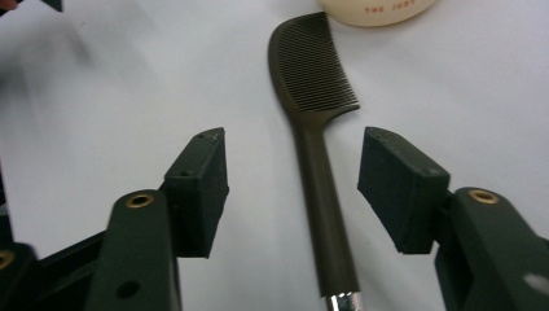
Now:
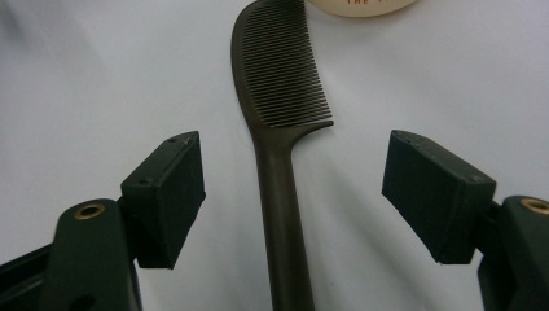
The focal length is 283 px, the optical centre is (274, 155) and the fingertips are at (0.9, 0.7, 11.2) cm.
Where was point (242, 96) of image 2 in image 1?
[279, 89]
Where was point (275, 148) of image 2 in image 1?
[309, 128]
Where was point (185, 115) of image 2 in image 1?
[228, 112]
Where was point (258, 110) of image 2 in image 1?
[293, 100]
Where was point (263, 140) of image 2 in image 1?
[299, 122]
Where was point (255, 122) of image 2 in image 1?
[292, 108]
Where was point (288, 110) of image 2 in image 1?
[319, 99]
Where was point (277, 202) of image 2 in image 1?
[314, 171]
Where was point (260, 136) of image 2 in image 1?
[296, 119]
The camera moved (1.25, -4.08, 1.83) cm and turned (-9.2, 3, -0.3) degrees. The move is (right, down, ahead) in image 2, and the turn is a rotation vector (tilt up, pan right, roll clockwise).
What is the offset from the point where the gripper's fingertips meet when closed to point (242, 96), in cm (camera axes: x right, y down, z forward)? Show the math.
Same point in image 1: (279, 89)
Lens distortion: small
Without the rotation = (279, 89) rotated by (9.2, -3, 0.3) degrees = (265, 39)
Parallax in y = 39 - 96 = -57 px
Pixels from centre = 39 - 155 = -116 px
Depth = (focal length × move down - pixels from centre × move ahead) / parallax = (283 × (-4.08) - (-116) × 1.83) / (-57) = (-1154.64 - (-212.28)) / (-57) = -942.36 / (-57) = 16.5 cm
Right of the camera = (x - centre x) × depth / focal length = (242 - 274) × 16.5 / 283 = -1.9 cm
Down from the camera = (y - centre y) × depth / focal length = (96 - 155) × 16.5 / 283 = -3.4 cm
Offset = (right, down, depth) - fingertips = (-1.9, -3.4, 16.5) - (0.9, 0.7, 11.2) = (-2.8, -4.1, 5.3) cm
Between the fingers? no
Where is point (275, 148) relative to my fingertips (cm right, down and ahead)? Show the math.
Same point in image 1: (309, 128)
Lens distortion: small
Without the rotation = (309, 128) rotated by (9.2, -3, 0.3) degrees = (295, 81)
Parallax in y = 81 - 148 = -67 px
Pixels from centre = 81 - 155 = -74 px
Depth = (focal length × move down - pixels from centre × move ahead) / parallax = (283 × (-4.08) - (-74) × 1.83) / (-67) = (-1154.64 - (-135.42)) / (-67) = -1019.22 / (-67) = 15.2 cm
Right of the camera = (x - centre x) × depth / focal length = (275 - 274) × 15.2 / 283 = 0.1 cm
Down from the camera = (y - centre y) × depth / focal length = (148 - 155) × 15.2 / 283 = -0.4 cm
Offset = (right, down, depth) - fingertips = (0.1, -0.4, 15.2) - (0.9, 0.7, 11.2) = (-0.8, -1.1, 4.0) cm
Between the fingers? no
